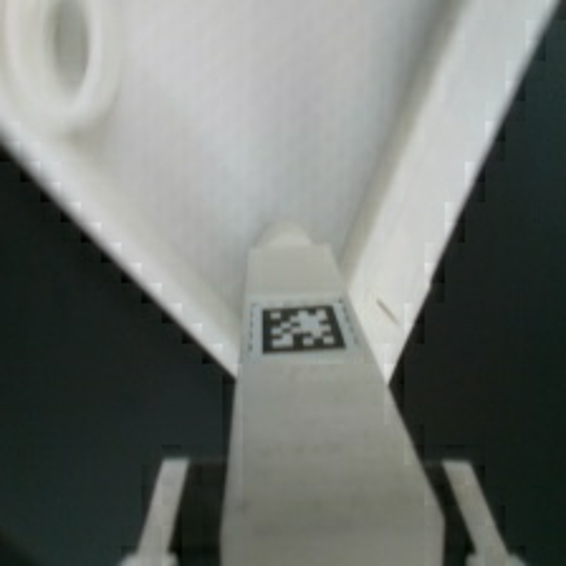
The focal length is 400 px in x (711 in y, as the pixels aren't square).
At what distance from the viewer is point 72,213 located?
178 millimetres

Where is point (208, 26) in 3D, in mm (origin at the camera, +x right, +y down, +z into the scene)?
(-33, -60, 169)

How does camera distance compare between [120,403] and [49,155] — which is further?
[120,403]

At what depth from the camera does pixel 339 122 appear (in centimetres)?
17.8

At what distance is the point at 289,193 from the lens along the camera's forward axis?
0.18 meters

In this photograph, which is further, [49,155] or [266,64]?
[266,64]

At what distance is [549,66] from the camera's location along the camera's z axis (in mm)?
185

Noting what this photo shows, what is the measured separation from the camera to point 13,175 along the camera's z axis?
17.4cm

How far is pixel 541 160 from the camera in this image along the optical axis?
190 millimetres

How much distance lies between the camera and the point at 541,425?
8.19 inches

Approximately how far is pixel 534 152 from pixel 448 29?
0.06 metres

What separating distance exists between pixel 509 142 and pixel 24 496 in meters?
0.25

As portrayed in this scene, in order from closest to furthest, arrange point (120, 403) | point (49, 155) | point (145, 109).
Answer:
point (49, 155), point (145, 109), point (120, 403)

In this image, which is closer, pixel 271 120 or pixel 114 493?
pixel 271 120

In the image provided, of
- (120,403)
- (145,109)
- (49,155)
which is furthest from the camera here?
(120,403)

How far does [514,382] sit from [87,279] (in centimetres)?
21.0

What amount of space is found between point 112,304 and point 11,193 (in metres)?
0.05

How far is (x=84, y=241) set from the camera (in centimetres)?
18.0

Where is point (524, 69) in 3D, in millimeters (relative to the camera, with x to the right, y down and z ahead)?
(109, -54, 183)

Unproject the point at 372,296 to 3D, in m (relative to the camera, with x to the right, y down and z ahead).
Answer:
(0.035, 0.004, 0.163)

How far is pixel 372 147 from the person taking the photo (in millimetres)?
181

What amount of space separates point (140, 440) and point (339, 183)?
0.12m

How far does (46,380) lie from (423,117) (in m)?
0.18
